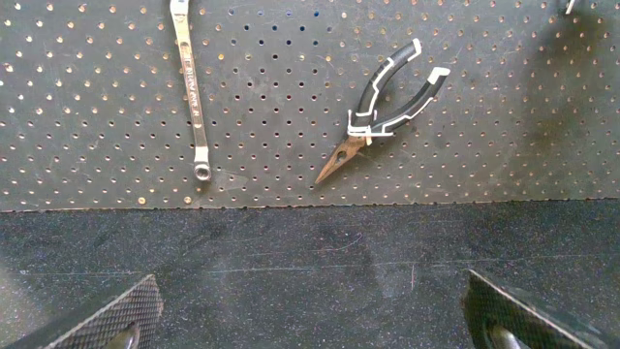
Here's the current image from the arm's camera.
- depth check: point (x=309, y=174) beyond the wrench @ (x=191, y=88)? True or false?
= true
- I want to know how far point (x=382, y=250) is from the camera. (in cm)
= 32.0
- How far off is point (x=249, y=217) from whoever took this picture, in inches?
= 14.2
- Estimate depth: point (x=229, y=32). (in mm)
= 290
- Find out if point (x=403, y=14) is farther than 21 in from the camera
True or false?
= false
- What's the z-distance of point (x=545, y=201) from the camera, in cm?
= 40.1
